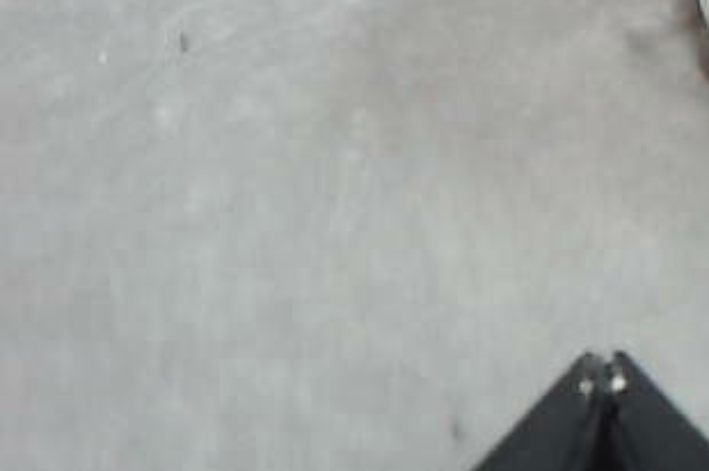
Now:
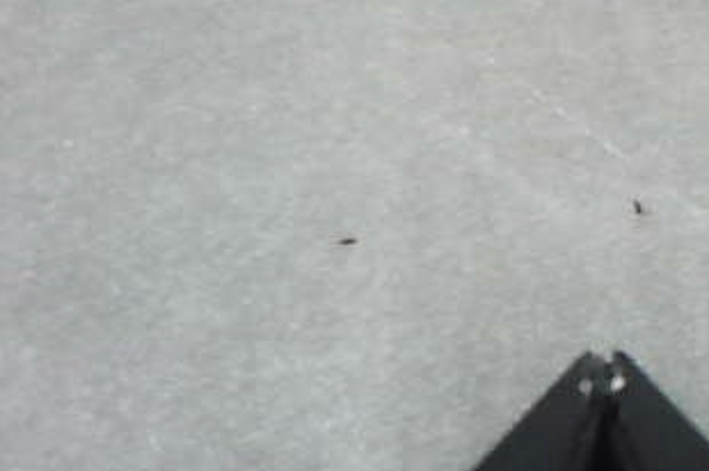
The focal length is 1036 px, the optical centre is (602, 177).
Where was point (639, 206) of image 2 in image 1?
[457, 431]
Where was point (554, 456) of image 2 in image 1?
on the gripper
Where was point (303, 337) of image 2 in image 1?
out of view
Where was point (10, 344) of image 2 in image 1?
out of view
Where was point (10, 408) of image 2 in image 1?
out of view
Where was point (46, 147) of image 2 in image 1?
out of view
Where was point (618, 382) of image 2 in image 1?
on the gripper
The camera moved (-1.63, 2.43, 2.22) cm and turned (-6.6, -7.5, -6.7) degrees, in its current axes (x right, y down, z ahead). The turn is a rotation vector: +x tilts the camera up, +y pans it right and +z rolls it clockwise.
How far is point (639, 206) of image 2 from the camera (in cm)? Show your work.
Same point in image 1: (457, 431)
Lens distortion: small
Without the rotation = (457, 431) rotated by (6.6, 7.5, 6.7) degrees = (574, 295)
Disparity in y = 295 - 206 = 89 px
Pixels from centre = 295 - 177 = 118 px
Depth = (focal length * move down - pixels from centre * move ahead) / disparity = (1036 * 2.43 - 118 * 2.22) / 89 = (2517.48 - 261.96) / 89 = 2255.52 / 89 = 25.3 cm
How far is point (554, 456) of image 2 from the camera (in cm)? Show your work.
Same point in image 1: it moves with the camera, so can't triangulate
Estimated depth: about 10.0 cm
